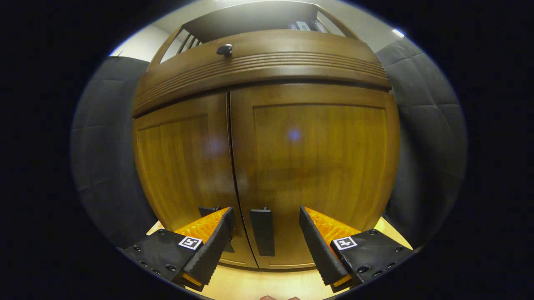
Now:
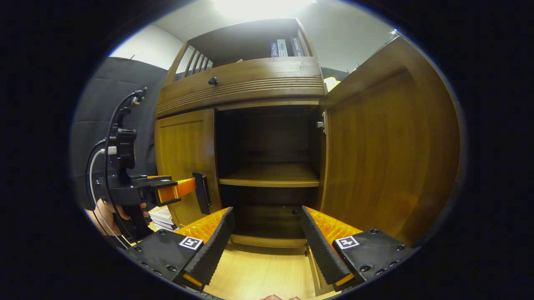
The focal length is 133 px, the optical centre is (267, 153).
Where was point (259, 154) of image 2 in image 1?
hidden
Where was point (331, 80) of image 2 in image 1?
hidden
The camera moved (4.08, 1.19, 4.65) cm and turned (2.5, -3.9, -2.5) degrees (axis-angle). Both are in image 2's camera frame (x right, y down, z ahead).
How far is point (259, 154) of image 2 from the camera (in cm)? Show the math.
Same point in image 1: hidden, so can't triangulate
Depth ~ 72.0 cm
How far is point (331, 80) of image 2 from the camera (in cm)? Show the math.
Same point in image 1: hidden, so can't triangulate
Depth ~ 100.0 cm
